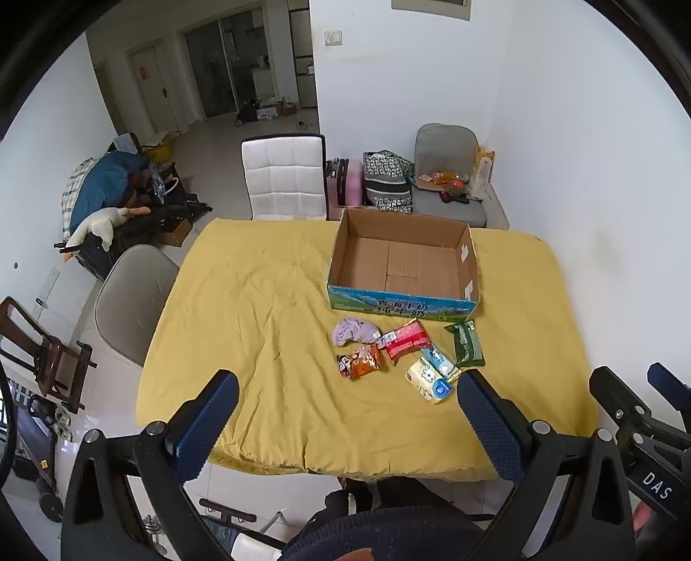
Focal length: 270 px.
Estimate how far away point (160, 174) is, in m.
1.794
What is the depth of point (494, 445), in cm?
7.7
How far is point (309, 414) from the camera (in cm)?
49.7
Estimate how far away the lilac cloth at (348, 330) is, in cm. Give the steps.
Actual size ≈ 10.0 cm
Endpoints: (332, 332), (377, 328)
Size in the image = sqrt((377 - 332)^2 + (332 - 328)^2) = 45 px
Distance = focal length * actual size / size in the image = 270 * 10.0 / 45 = 60.0 cm
